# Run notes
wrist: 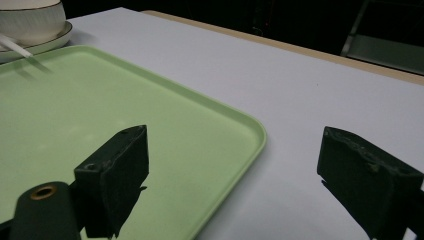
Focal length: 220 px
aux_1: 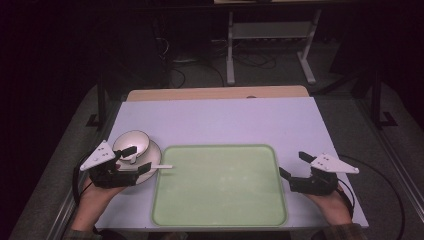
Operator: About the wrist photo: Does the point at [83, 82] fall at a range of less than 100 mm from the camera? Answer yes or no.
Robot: No.
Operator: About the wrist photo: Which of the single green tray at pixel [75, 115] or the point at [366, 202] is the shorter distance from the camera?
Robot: point at [366, 202]
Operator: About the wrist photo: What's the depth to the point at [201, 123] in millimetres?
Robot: 245
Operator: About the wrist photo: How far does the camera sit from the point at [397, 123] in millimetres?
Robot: 256
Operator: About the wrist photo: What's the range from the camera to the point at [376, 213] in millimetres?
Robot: 67
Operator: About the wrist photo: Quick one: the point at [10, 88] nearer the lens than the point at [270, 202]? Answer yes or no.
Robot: No.
